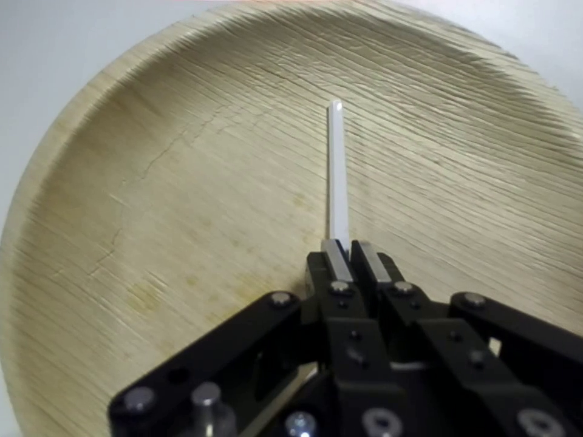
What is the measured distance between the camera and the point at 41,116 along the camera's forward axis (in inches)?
8.25

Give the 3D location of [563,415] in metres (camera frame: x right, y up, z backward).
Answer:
(0.048, -0.035, -0.081)

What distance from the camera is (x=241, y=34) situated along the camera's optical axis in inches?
6.85

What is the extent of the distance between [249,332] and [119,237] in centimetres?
10.2

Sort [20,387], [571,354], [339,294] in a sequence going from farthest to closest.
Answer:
[20,387]
[339,294]
[571,354]

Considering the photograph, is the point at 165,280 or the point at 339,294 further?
the point at 165,280

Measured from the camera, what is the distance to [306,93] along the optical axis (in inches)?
7.42

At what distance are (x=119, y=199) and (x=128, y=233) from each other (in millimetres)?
15

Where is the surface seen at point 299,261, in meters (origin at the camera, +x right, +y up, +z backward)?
(0.003, -0.018, -0.189)

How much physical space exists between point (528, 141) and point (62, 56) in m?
0.212

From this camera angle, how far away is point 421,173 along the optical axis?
0.188m

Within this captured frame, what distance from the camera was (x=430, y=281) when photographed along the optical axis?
0.187 m

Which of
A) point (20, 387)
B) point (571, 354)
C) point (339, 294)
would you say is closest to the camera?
point (571, 354)

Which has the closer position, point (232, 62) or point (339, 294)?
point (339, 294)

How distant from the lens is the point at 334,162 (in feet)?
0.615

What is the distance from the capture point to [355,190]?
18.9 cm

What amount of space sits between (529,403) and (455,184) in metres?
0.119

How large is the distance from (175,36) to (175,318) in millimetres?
113

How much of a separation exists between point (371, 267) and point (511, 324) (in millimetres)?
44

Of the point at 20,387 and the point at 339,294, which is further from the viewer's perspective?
the point at 20,387

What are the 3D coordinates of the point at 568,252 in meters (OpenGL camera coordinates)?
(0.108, -0.014, -0.179)

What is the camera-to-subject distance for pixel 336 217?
7.32 inches

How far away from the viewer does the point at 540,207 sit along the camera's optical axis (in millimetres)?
182
